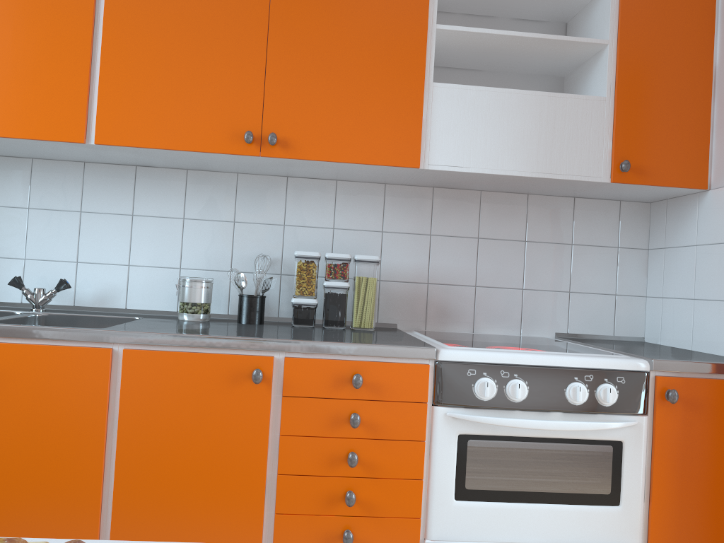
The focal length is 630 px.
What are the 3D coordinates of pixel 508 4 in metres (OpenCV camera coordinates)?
(0.62, -0.97, 2.34)

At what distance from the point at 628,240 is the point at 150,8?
1.94 m

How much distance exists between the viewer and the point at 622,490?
1.75m

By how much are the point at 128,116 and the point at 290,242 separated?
73cm

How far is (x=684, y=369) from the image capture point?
5.81 ft

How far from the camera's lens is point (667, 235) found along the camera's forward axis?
2348 mm

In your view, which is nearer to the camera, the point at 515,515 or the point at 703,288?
the point at 515,515

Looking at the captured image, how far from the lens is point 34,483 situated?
5.35ft

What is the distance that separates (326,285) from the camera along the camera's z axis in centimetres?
216

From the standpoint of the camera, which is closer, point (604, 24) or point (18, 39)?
point (18, 39)

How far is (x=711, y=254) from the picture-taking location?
82.2 inches

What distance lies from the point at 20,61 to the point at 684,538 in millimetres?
2421

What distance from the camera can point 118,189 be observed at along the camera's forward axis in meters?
2.32

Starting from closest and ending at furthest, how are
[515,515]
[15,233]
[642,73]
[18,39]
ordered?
[515,515], [18,39], [642,73], [15,233]

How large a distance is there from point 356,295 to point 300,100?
68cm

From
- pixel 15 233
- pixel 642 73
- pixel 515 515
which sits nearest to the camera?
pixel 515 515

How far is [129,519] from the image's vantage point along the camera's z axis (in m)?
1.65

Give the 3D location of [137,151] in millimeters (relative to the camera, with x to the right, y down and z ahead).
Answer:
(-674, -370, 2052)

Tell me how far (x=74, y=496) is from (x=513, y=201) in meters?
1.79

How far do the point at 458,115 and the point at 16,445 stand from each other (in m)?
1.62

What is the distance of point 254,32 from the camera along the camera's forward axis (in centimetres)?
201

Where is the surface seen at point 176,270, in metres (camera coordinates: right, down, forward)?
(-0.62, 0.02, 2.33)

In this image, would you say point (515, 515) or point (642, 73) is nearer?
point (515, 515)
